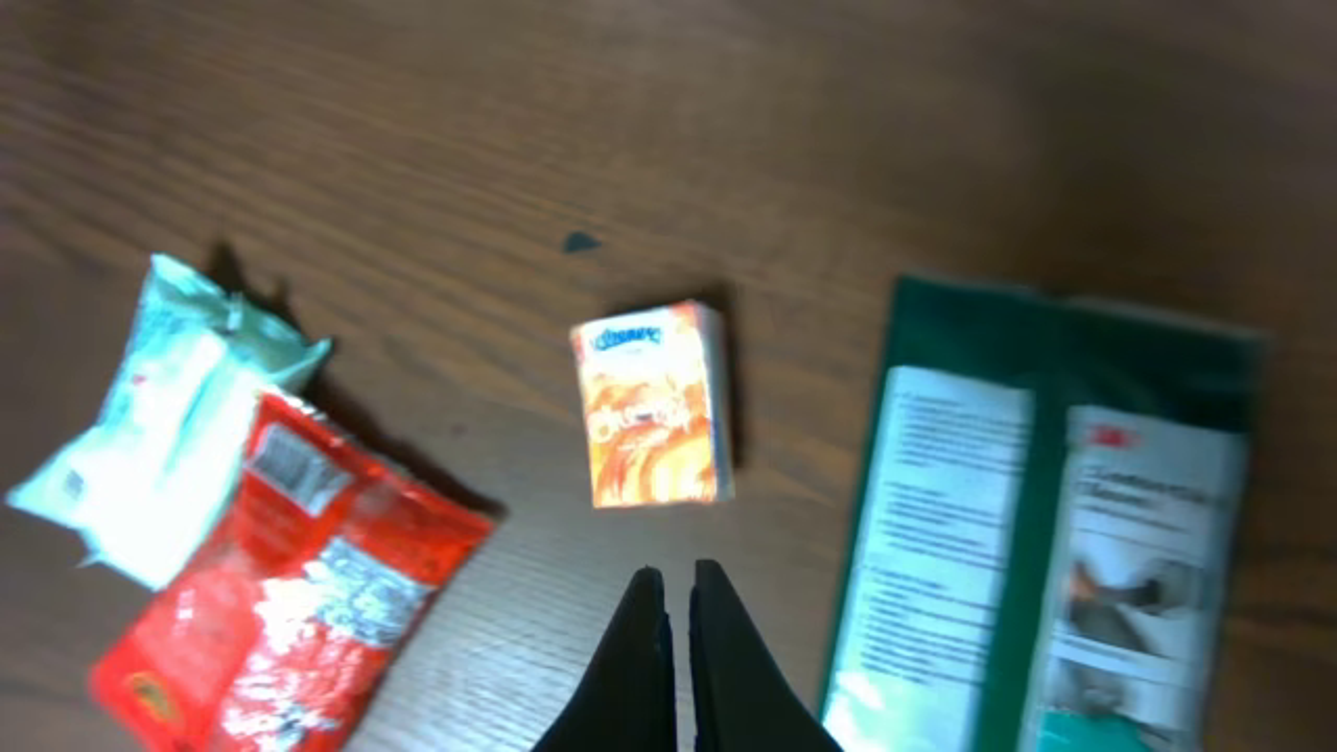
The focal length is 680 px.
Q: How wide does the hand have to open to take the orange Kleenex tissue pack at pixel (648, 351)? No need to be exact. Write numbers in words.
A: fifty-four millimetres
